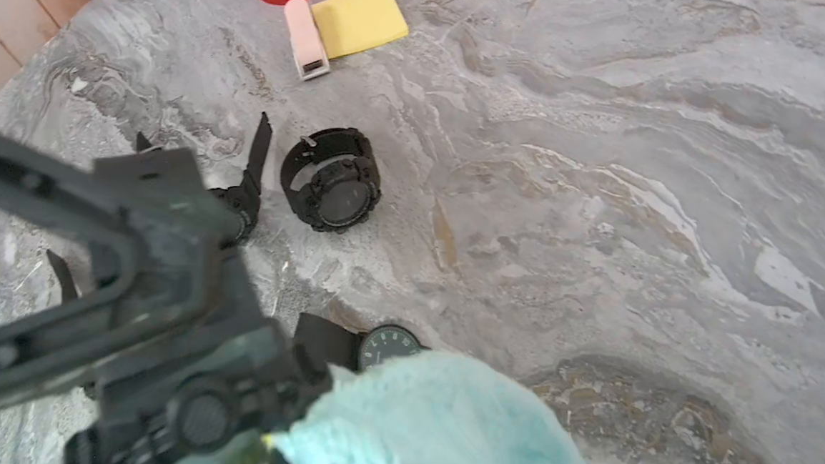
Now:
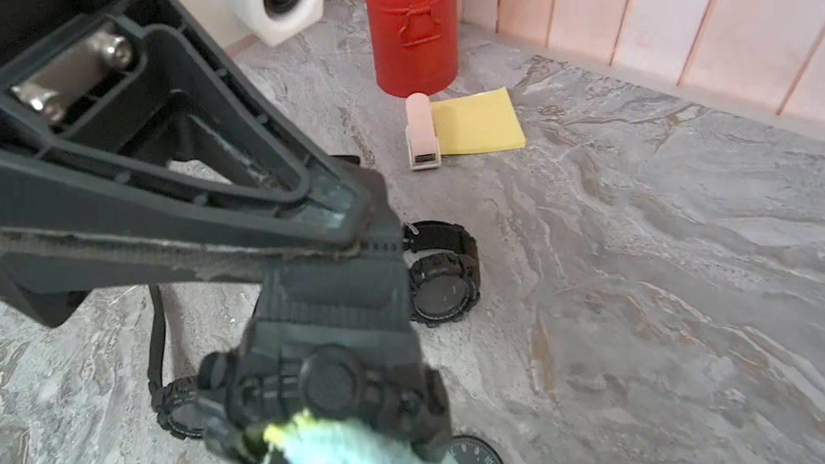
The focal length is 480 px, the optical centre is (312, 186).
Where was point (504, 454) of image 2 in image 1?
[419, 332]
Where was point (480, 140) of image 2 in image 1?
[365, 36]
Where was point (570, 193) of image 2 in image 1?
[454, 72]
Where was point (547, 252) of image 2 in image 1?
[439, 136]
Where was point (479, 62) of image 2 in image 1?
out of view
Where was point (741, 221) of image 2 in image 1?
[603, 68]
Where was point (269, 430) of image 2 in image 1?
moved
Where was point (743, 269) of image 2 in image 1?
[607, 112]
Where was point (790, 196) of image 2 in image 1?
[642, 36]
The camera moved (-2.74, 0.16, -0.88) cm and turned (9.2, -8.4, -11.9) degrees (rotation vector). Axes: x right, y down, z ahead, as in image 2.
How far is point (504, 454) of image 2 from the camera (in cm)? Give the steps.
Match in image 1: (419, 332)
Lens distortion: small, but non-square pixels can throw off triangulation
Depth: about 28.4 cm
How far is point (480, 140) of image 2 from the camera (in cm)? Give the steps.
Match in image 1: (365, 36)
Lens distortion: small, but non-square pixels can throw off triangulation
Depth: about 45.5 cm
